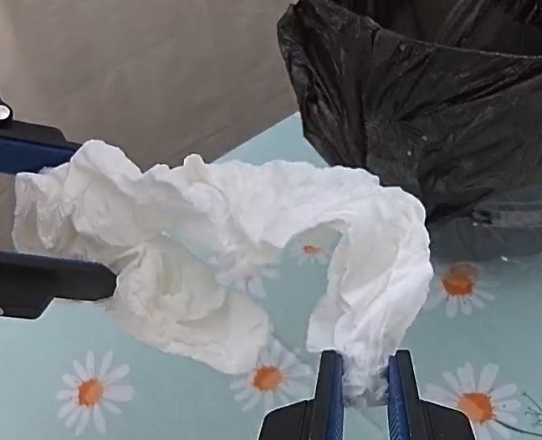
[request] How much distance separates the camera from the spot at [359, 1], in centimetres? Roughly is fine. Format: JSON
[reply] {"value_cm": 37}
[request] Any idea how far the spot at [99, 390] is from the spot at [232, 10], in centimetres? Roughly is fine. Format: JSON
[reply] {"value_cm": 53}
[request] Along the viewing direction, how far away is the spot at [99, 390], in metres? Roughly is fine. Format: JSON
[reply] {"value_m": 0.34}
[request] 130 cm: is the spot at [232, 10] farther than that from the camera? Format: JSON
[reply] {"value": false}
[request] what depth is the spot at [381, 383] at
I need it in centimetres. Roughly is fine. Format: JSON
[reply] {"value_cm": 12}
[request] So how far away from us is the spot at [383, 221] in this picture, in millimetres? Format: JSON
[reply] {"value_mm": 131}
